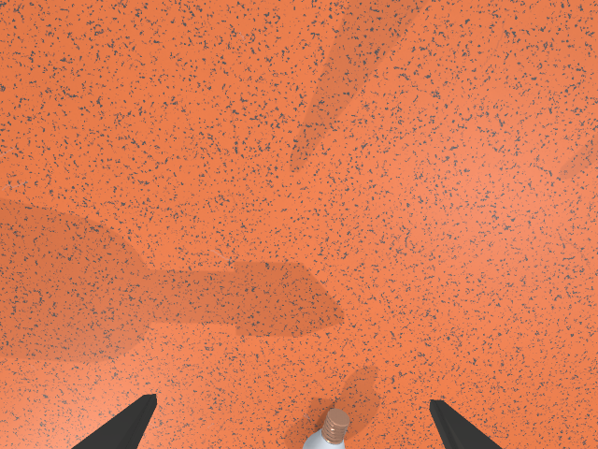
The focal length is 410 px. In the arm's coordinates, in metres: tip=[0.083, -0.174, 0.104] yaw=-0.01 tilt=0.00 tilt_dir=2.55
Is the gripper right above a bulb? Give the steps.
Bulb: pixel (330, 432)
Where the gripper would land: (295, 325)
Offset right in the picture ≈ 0.017 m
Offset up in the picture ≈ -0.050 m
Picture right, in the arm's axes = (cos(yaw), sin(yaw)) = (cos(-0.01), sin(-0.01)) = (1.000, -0.010)
Picture up, in the arm's axes = (-sin(yaw), cos(yaw)) = (0.010, 1.000)
Move = offset right · picture right + offset up · picture up = 0.017 · (1.000, -0.010) + (-0.050) · (0.010, 1.000) = (0.017, -0.050) m
Goal = tip + move = (0.083, -0.174) + (0.017, -0.050) = (0.100, -0.224) m
Length of the move = √(0.017² + (-0.050)²) = 0.053 m
Lined up (within 0.02 m)? 0.053 ≥ 0.02, so no
